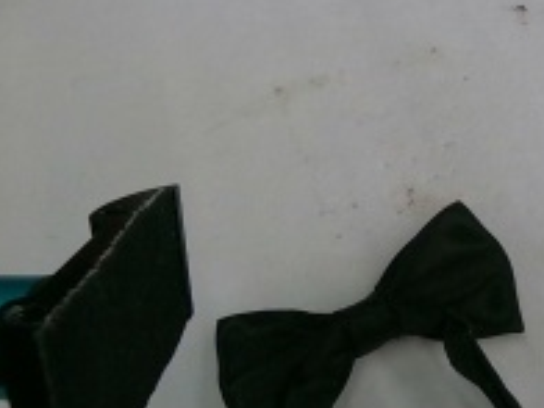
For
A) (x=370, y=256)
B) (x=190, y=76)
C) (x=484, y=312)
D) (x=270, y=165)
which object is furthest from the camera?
(x=190, y=76)

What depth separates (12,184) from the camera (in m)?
0.247

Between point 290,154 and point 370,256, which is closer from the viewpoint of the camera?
point 370,256

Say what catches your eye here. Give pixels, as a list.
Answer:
- bow tie [373, 326]

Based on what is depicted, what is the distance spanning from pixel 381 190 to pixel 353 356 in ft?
0.218

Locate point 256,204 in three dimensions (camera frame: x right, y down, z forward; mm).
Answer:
(-5, 0, 228)

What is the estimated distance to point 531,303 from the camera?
0.194 metres

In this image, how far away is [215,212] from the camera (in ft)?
0.750

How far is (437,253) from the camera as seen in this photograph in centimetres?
19.1

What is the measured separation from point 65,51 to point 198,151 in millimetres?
86

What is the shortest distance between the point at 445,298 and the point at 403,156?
66 millimetres

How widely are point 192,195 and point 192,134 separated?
29 millimetres

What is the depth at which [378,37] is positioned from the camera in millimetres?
264

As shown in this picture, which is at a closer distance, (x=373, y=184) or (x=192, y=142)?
(x=373, y=184)

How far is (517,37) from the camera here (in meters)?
0.254

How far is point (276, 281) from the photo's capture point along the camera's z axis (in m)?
0.212

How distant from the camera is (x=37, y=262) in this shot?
0.228m

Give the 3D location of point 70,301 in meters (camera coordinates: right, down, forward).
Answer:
(-0.022, 0.011, 0.073)
